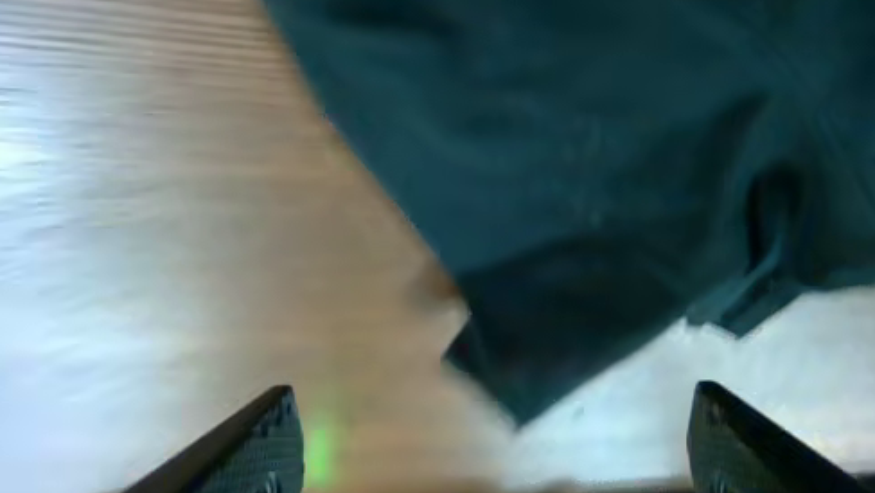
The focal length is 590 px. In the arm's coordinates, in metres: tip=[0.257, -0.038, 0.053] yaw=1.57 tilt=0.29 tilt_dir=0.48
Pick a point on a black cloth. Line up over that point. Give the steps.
Black cloth: at (696, 98)
Going straight down, the gripper lands at: (461, 172)
Gap right in the image ≈ 0.059 m
Gap up in the image ≈ 0.015 m
Image right, in the arm's axes = (cos(yaw), sin(yaw)) = (cos(1.57), sin(1.57)) = (0.001, 1.000)
Image up, in the arm's axes = (-sin(yaw), cos(yaw)) = (-1.000, 0.001)
Move = gap right * image right + gap up * image up = 0.059 * (0.001, 1.000) + 0.015 * (-1.000, 0.001) = (-0.015, 0.059) m
Target = tip + move = (0.257, -0.038) + (-0.015, 0.059) = (0.242, 0.021) m
Distance to move = sqrt((-0.015)^2 + 0.059^2) = 0.061 m
Lined up before the move (within 0.02 m)? 0.061 >= 0.02, so no
